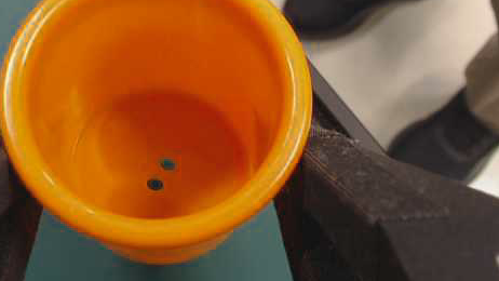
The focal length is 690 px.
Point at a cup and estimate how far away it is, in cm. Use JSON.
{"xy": [156, 104], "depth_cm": 16.3}
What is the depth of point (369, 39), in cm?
84.2
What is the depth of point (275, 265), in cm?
18.0
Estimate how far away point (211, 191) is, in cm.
16.2
